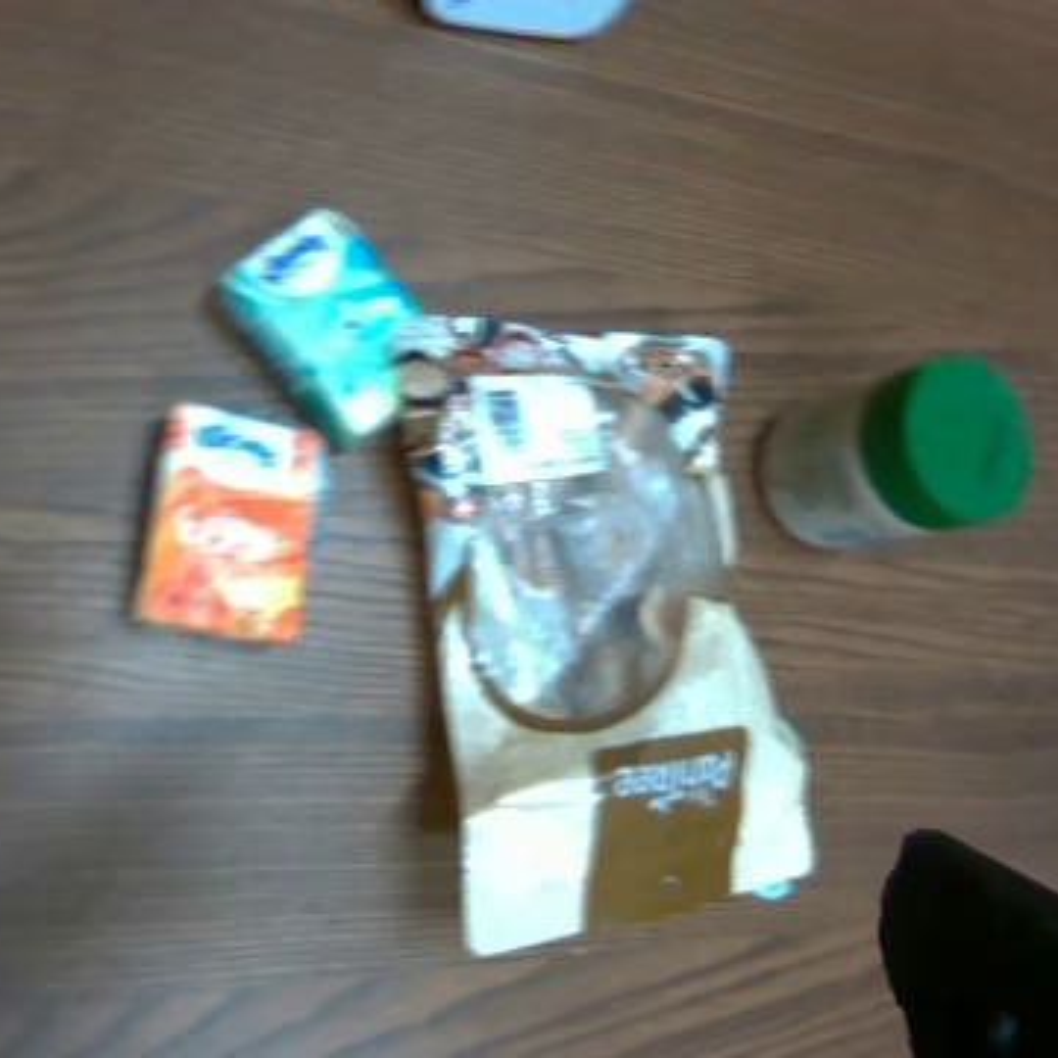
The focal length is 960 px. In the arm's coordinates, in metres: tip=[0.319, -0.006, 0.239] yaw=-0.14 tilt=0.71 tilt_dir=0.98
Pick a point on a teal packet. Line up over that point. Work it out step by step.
Teal packet: at (321, 318)
Spot straight below the gripper: (167, 742)
Gap right in the picture ≈ 0.042 m
Gap up in the picture ≈ 0.146 m
Picture right, in the arm's axes = (cos(yaw), sin(yaw)) = (cos(-0.14), sin(-0.14)) = (0.990, -0.140)
Picture up, in the arm's axes = (-sin(yaw), cos(yaw)) = (0.140, 0.990)
Move = gap right × picture right + gap up × picture up = 0.042 × (0.990, -0.140) + 0.146 × (0.140, 0.990) = (0.062, 0.139) m
New position = tip + move = (0.319, -0.006) + (0.062, 0.139) = (0.381, 0.133) m
Distance to move = √(0.062² + 0.139²) = 0.152 m
Lined up to begin with (within 0.02 m)? 0.152 ≥ 0.02, so no
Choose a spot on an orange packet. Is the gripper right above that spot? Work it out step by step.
Orange packet: at (227, 521)
Spot straight below the gripper: (167, 742)
Gap right in the picture ≈ 0.012 m
Gap up in the picture ≈ 0.071 m
Picture right, in the arm's axes = (cos(yaw), sin(yaw)) = (cos(-0.14), sin(-0.14)) = (0.990, -0.140)
Picture up, in the arm's axes = (-sin(yaw), cos(yaw)) = (0.140, 0.990)
Move = gap right × picture right + gap up × picture up = 0.012 × (0.990, -0.140) + 0.071 × (0.140, 0.990) = (0.022, 0.069) m
New position = tip + move = (0.319, -0.006) + (0.022, 0.069) = (0.341, 0.063) m
Distance to move = √(0.022² + 0.069²) = 0.072 m
Lined up (within 0.02 m)? 0.072 ≥ 0.02, so no
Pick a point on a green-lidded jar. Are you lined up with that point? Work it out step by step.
Green-lidded jar: at (900, 459)
Spot straight below the gripper: (167, 742)
Gap right in the picture ≈ 0.254 m
Gap up in the picture ≈ 0.105 m
Picture right, in the arm's axes = (cos(yaw), sin(yaw)) = (cos(-0.14), sin(-0.14)) = (0.990, -0.140)
Picture up, in the arm's axes = (-sin(yaw), cos(yaw)) = (0.140, 0.990)
Move = gap right × picture right + gap up × picture up = 0.254 × (0.990, -0.140) + 0.105 × (0.140, 0.990) = (0.266, 0.068) m
New position = tip + move = (0.319, -0.006) + (0.266, 0.068) = (0.585, 0.062) m
Distance to move = √(0.266² + 0.068²) = 0.275 m
Lined up (within 0.02 m)? 0.275 ≥ 0.02, so no
